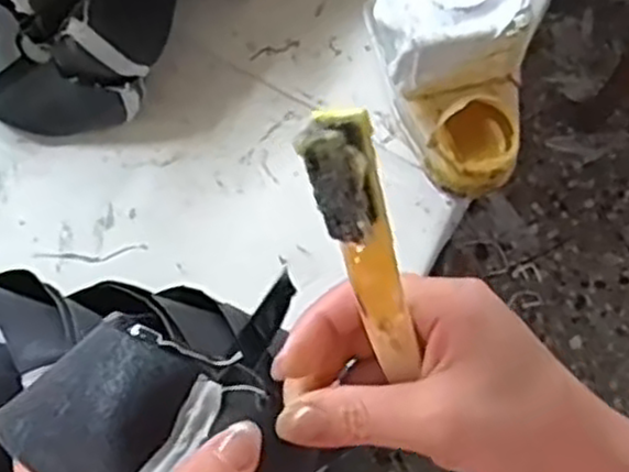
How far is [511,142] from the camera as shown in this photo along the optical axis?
692 millimetres

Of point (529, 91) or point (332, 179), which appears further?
point (529, 91)

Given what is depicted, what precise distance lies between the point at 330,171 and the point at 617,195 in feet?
4.42

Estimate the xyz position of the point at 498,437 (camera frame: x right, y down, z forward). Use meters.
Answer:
(0.066, 0.072, 0.288)

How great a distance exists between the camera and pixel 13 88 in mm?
719

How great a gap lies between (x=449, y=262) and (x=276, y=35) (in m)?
0.76

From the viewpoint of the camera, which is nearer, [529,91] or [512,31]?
[512,31]

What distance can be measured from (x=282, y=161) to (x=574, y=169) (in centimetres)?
92.6

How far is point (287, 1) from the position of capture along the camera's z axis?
767mm

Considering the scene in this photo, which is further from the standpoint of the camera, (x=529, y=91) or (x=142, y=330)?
(x=529, y=91)

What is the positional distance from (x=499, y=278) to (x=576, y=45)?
0.47 metres

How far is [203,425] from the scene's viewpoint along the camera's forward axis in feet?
1.00

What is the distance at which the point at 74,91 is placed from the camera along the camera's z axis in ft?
2.27

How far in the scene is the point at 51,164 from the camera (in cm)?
72.2

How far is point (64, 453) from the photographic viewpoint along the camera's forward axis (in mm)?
297

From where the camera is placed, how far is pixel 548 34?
1.54 metres

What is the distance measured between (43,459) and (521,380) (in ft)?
0.58

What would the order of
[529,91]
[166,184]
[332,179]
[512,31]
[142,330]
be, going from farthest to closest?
1. [529,91]
2. [166,184]
3. [512,31]
4. [142,330]
5. [332,179]

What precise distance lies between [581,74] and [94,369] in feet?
4.54

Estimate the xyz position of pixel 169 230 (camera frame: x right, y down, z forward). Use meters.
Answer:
(-0.123, -0.004, 0.707)

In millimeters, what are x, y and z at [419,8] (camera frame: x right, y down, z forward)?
(81, -175, 629)

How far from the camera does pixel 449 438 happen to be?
0.927 ft

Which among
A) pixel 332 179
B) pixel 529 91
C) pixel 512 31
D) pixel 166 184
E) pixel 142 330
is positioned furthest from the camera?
pixel 529 91
